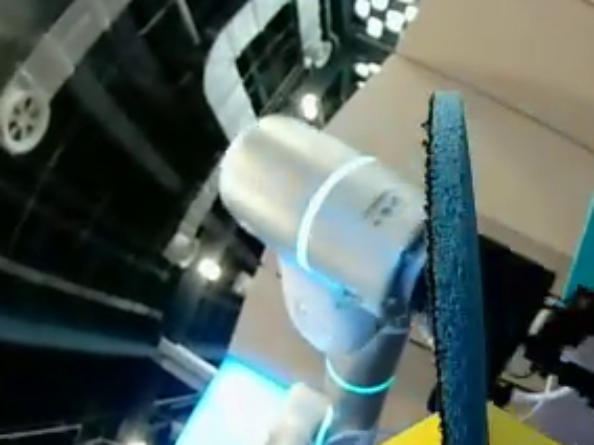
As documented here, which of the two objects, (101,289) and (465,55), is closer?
(465,55)

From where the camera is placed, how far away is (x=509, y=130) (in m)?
2.12

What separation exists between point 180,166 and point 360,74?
2978 mm

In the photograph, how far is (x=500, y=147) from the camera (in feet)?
6.77

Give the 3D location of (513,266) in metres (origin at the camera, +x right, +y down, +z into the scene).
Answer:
(0.134, 0.028, 0.251)

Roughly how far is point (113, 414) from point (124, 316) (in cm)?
147.9

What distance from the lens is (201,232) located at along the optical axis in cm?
674.1

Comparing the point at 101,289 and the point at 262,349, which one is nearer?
the point at 262,349

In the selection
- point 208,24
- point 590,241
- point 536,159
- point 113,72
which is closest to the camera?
point 590,241

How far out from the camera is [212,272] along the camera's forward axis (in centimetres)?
702.1

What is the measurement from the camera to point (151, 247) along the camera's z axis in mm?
5972

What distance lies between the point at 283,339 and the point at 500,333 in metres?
1.96

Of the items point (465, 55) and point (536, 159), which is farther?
point (465, 55)

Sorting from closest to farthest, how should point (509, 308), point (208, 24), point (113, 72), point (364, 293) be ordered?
point (509, 308), point (364, 293), point (113, 72), point (208, 24)

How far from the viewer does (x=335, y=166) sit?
31.7 centimetres

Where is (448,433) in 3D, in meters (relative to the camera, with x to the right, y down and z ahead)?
(0.026, 0.040, 0.073)

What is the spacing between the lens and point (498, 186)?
6.367 feet

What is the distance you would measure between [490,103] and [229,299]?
220.14 inches

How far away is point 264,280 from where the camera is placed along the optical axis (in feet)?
7.15

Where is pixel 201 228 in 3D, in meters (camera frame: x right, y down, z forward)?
(-1.486, 0.079, 6.696)

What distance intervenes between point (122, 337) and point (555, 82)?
600.0 cm

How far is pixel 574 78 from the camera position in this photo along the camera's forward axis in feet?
6.70

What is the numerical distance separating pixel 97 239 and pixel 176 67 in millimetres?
2174
